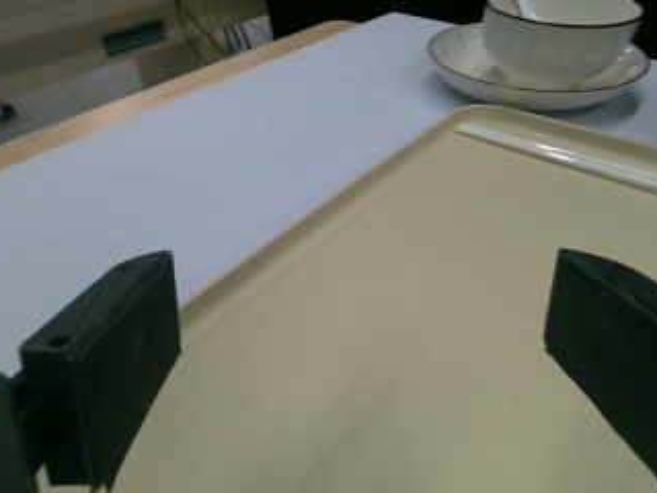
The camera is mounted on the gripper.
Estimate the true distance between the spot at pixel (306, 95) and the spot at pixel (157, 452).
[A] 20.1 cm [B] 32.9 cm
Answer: [B]
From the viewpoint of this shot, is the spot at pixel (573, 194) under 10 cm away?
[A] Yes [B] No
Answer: [B]
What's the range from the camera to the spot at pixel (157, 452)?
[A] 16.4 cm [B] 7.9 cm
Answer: [A]
